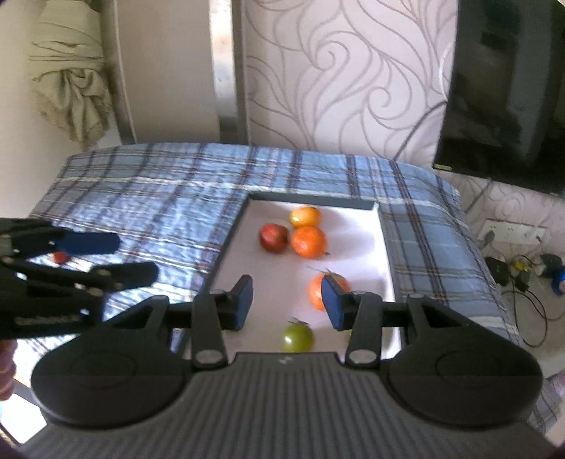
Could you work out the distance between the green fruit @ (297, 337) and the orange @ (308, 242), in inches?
4.4 inches
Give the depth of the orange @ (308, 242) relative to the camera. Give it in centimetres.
28.0 centimetres
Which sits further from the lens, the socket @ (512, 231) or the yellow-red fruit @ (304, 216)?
the socket
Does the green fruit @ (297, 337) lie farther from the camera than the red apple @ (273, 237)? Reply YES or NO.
NO
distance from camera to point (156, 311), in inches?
2.9 inches
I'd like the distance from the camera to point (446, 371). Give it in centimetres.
4.4 centimetres
